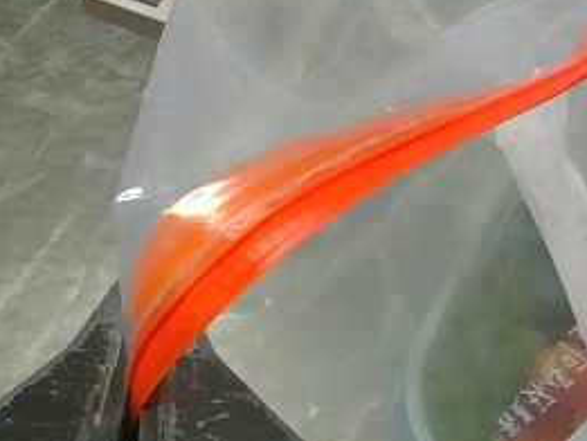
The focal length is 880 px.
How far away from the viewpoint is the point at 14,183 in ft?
1.956

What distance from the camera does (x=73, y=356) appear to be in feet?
0.385

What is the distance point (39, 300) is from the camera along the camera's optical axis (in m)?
0.560

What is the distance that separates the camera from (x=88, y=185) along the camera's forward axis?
23.52 inches

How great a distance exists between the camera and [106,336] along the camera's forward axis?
0.128m

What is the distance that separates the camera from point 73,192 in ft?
1.953

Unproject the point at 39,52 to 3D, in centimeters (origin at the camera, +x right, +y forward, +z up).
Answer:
(-19.1, 64.4, 12.6)

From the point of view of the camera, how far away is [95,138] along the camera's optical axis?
2.013ft

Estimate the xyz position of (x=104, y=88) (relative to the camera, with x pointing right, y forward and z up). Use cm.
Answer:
(-13.8, 63.2, 9.6)

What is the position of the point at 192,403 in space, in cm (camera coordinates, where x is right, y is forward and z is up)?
(-1.2, 10.2, -2.1)

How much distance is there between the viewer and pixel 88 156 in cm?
60.7

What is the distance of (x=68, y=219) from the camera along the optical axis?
58.6cm
